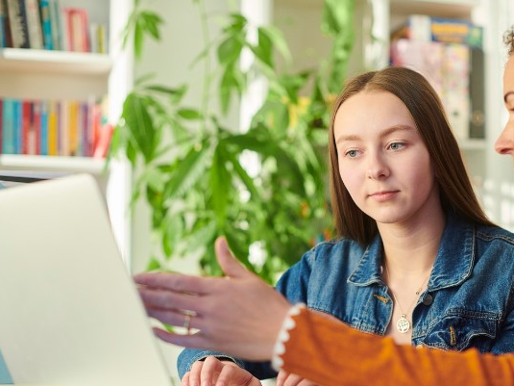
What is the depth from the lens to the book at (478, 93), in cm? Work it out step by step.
Opposite edges: (476, 47), (477, 139)
Real size across the line of sight ≈ 36.8 cm
Apparent size = √((477 − 476)² + (139 − 47)²) = 92 px
Focal length ≈ 890 px
Depth = focal length × real size / apparent size = 890 × 36.8 / 92 = 356.0 cm
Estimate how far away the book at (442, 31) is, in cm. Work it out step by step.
Opposite edges: (391, 34), (482, 43)
Real size across the line of sight ≈ 36.6 cm
Apparent size = √((482 − 391)² + (43 − 34)²) = 91 px
Depth = focal length × real size / apparent size = 890 × 36.6 / 91 = 358.0 cm
